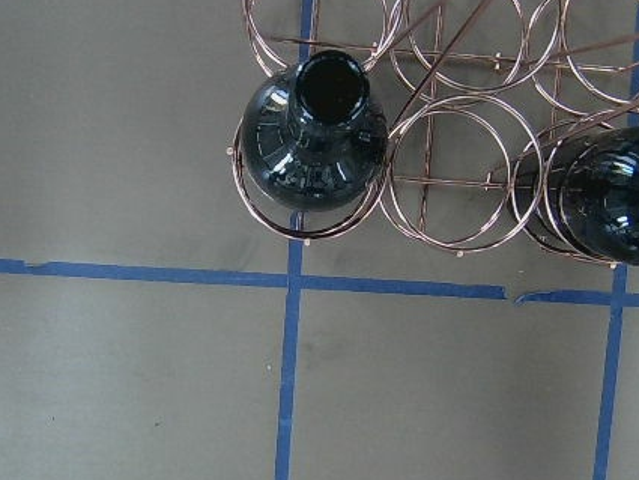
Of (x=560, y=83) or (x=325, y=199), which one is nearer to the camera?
(x=325, y=199)

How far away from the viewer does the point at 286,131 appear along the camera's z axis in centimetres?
31.2

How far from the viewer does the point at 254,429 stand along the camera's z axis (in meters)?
0.502

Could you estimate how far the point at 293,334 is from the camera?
50.0 cm

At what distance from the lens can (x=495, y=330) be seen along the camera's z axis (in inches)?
19.90

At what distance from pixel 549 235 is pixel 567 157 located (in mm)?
73

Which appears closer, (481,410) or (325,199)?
(325,199)

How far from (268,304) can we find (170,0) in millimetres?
221

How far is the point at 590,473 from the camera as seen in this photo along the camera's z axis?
514mm

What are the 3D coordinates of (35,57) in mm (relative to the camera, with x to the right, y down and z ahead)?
(-195, -125, 482)

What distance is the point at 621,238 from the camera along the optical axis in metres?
0.342

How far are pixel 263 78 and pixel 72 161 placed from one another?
0.476ft

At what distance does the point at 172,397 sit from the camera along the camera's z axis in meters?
0.498

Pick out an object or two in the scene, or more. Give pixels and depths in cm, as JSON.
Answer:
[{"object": "wine basket", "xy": [459, 182], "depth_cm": 49.4}]

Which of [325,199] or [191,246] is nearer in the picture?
[325,199]

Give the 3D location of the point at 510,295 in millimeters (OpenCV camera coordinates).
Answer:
(139, 41, 504)

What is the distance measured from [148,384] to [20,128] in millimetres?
200

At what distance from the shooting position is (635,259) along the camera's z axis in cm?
34.8
